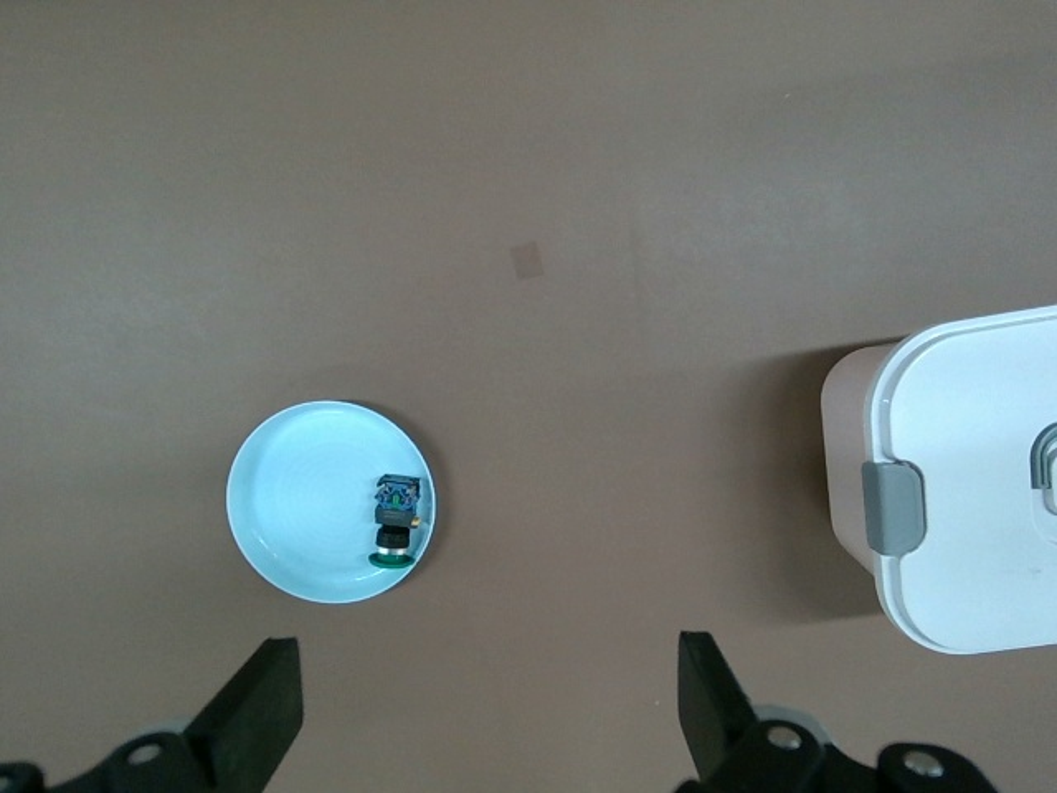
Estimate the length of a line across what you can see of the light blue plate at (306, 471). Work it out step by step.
True span: about 18.2 cm
Edges: (331, 402), (331, 602)
Span in the image = 602 - 402 = 200 px
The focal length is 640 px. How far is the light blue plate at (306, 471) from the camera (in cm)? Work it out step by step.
Distance from the camera = focal length * true span / span in the image = 640 * 18.2 / 200 = 58.2 cm
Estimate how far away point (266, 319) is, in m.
0.563
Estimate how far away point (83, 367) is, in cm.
56.9
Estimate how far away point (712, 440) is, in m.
0.576
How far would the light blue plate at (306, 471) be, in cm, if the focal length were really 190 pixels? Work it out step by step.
Distance from the camera = focal length * true span / span in the image = 190 * 18.2 / 200 = 17.3 cm
